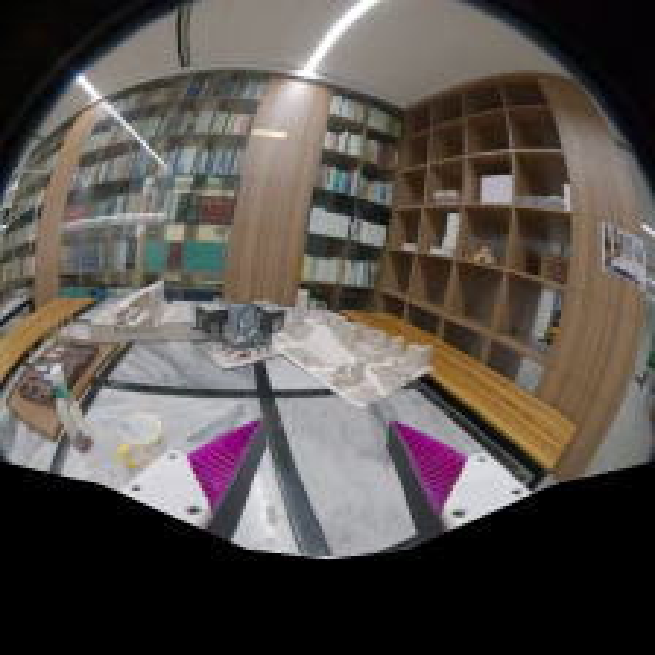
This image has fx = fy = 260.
The camera is separated from the spot at (x=519, y=235) by 136 centimeters.
Measured from the camera, the spot at (x=431, y=209) is 213 centimeters away.
For the spot at (x=255, y=273) versus the spot at (x=486, y=393), closer to the camera is the spot at (x=486, y=393).
The depth of the spot at (x=264, y=258) is 240 centimeters.
Seen from the camera, the spot at (x=340, y=250) lies at a depth of 284 centimeters.
The real-world distance between the spot at (x=486, y=393) and the spot at (x=434, y=203) is approximately 176 centimeters.
Measured from the camera, the spot at (x=434, y=203) is 204 centimeters away.
